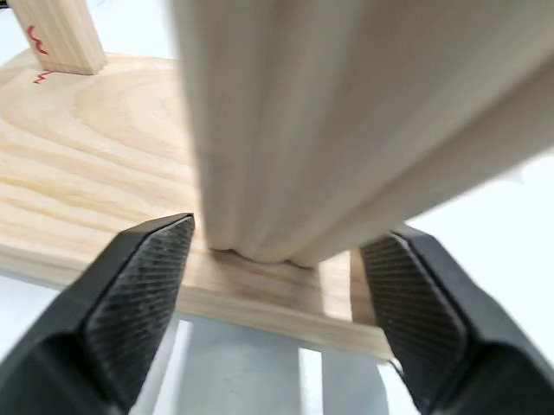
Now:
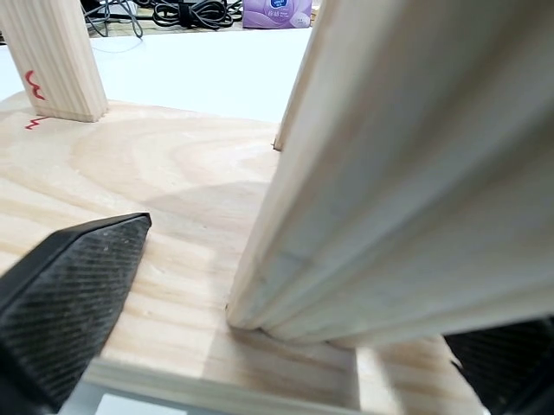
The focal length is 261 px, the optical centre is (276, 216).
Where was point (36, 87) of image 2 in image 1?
[39, 42]
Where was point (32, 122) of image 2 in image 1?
[39, 77]
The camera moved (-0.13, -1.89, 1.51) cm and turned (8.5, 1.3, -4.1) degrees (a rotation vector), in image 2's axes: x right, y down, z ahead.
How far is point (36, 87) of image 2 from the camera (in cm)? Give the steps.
Same point in image 1: (39, 42)
Lens distortion: too large to triangulate
Estimated depth ≈ 17.5 cm
